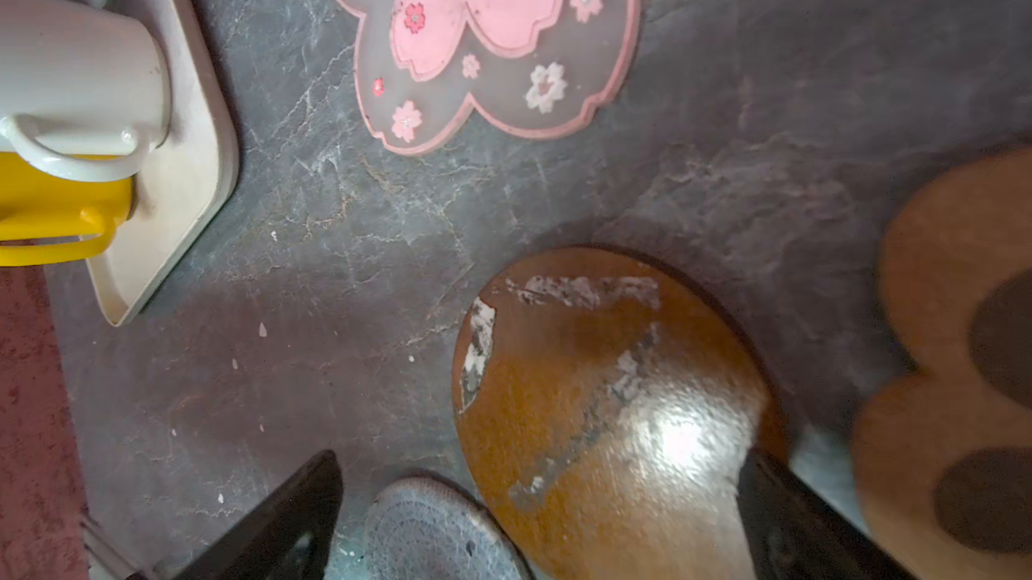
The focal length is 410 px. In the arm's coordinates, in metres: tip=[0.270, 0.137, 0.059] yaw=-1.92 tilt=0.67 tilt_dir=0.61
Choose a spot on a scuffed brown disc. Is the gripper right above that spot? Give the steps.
Scuffed brown disc: at (615, 426)
Where the gripper would land: (592, 410)
Offset right in the image ≈ 0.007 m
Offset up in the image ≈ -0.003 m
Image right, in the arm's axes = (cos(yaw), sin(yaw)) = (cos(-1.92), sin(-1.92)) = (-0.342, -0.940)
Image up, in the arm's axes = (-sin(yaw), cos(yaw)) = (0.940, -0.342)
Move = offset right * image right + offset up * image up = 0.007 * (-0.342, -0.940) + (-0.003) * (0.940, -0.342) = (-0.005, -0.006) m
Target = tip + move = (0.270, 0.137) + (-0.005, -0.006) = (0.265, 0.131) m
Distance to move = sqrt((-0.005)^2 + (-0.006)^2) = 0.008 m
Lined up (within 0.02 m)? 0.008 < 0.02, so yes
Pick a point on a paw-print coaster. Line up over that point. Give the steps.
Paw-print coaster: at (998, 394)
Where the gripper would land: (592, 410)
Offset right in the image ≈ 0.085 m
Offset up in the image ≈ 0.023 m
Image right, in the arm's axes = (cos(yaw), sin(yaw)) = (cos(-1.92), sin(-1.92)) = (-0.342, -0.940)
Image up, in the arm's axes = (-sin(yaw), cos(yaw)) = (0.940, -0.342)
Move = offset right * image right + offset up * image up = 0.085 * (-0.342, -0.940) + 0.023 * (0.940, -0.342) = (-0.007, -0.088) m
Target = tip + move = (0.270, 0.137) + (-0.007, -0.088) = (0.263, 0.049) m
Distance to move = sqrt((-0.007)^2 + (-0.088)^2) = 0.088 m
Lined up before moving (within 0.02 m)? 0.088 >= 0.02, so no
